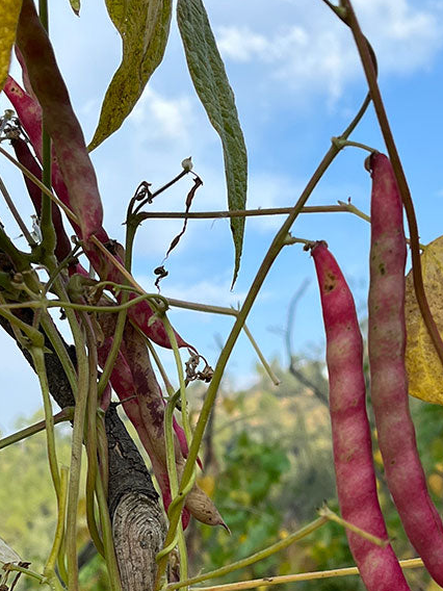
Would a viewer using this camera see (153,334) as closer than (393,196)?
No

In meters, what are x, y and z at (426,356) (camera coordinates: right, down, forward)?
(0.11, 0.03, 0.53)

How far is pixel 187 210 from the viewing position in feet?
1.95

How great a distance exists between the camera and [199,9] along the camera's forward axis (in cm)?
60

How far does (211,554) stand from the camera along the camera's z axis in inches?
107

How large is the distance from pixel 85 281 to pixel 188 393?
0.10 metres

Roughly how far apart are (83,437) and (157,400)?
82mm

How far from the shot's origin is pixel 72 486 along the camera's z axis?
47 centimetres

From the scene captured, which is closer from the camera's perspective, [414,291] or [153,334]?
[414,291]

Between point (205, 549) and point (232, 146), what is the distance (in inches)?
117

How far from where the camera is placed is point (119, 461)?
59 cm

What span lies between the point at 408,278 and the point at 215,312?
0.36 feet

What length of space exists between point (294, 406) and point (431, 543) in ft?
16.6

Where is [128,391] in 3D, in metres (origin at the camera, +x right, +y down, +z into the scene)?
(-0.06, 0.06, 0.59)

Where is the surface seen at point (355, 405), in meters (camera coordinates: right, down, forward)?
(0.07, 0.05, 0.49)

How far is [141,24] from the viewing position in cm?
48

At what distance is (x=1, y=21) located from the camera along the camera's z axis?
37 centimetres

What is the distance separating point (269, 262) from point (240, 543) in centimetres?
284

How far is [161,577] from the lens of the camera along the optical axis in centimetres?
53

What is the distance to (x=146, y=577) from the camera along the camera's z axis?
0.54m
